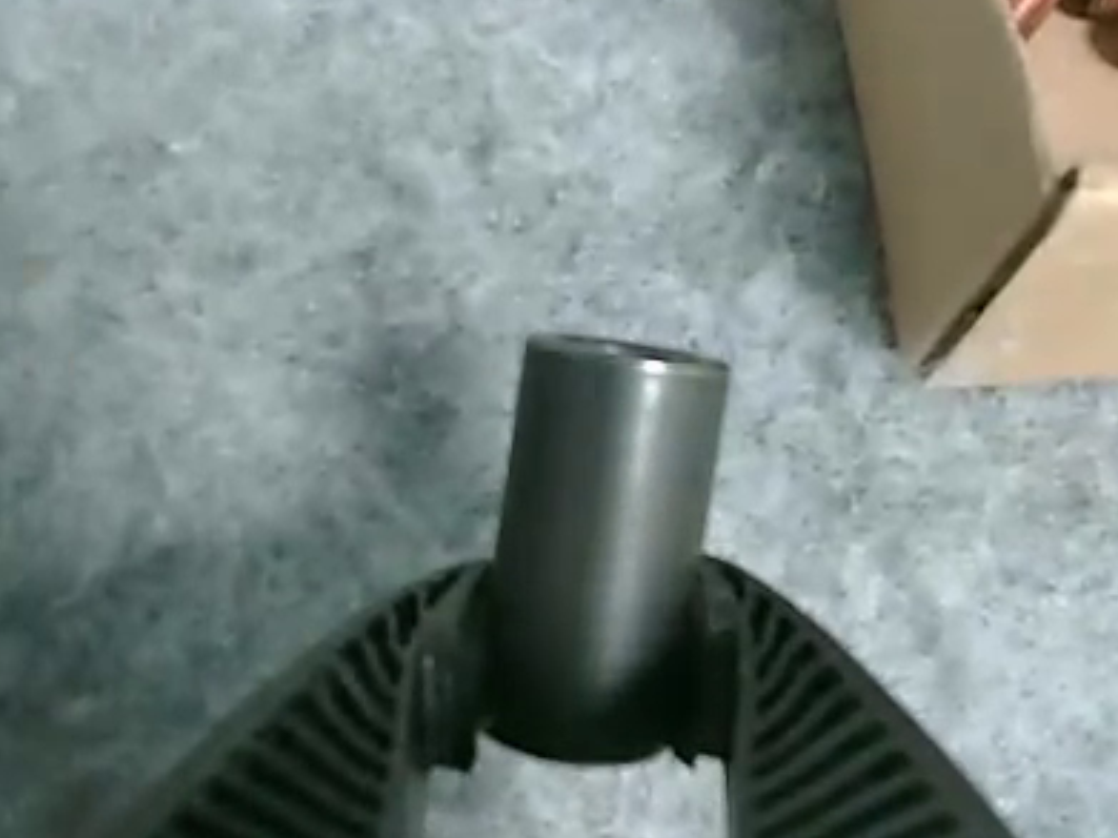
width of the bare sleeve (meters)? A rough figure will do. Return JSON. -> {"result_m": 0.02}
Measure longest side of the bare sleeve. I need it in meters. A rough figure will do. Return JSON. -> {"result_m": 0.04}
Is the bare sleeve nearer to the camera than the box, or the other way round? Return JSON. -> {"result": "bare sleeve"}
